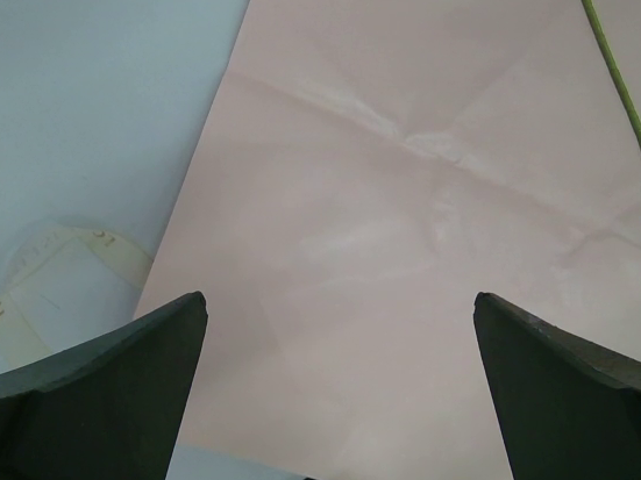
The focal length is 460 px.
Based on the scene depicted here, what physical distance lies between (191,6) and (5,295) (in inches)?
9.08

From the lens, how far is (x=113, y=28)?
0.305 m

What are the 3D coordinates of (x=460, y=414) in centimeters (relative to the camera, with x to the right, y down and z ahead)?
(11.4, 14.3, 36.3)

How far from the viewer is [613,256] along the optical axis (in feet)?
1.217

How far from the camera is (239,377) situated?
0.337 meters

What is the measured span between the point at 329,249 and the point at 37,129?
0.209 meters

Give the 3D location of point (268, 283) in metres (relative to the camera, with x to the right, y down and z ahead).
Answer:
(-0.038, 0.031, 0.333)

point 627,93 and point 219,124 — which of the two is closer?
point 219,124

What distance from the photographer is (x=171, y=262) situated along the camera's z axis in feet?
1.060

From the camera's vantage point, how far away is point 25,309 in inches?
12.46

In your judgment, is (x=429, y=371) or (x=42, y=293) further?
(x=429, y=371)

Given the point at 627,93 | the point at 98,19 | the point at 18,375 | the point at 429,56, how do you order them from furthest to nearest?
the point at 627,93
the point at 429,56
the point at 98,19
the point at 18,375

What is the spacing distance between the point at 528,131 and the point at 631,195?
0.110 meters

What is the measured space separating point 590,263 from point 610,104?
0.429 feet

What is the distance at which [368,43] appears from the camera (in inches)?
12.86

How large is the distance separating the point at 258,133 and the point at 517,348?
25.3 centimetres

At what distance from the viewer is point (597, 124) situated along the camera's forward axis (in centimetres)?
35.8

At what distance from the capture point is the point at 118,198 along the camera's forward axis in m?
0.317

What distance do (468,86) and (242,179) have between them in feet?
0.597

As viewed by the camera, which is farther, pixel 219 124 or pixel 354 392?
pixel 354 392

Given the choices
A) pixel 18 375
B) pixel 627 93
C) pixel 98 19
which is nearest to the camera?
pixel 18 375

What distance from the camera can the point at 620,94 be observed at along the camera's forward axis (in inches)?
14.11

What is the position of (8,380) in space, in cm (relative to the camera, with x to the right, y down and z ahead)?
(-5.4, 2.5, 8.1)
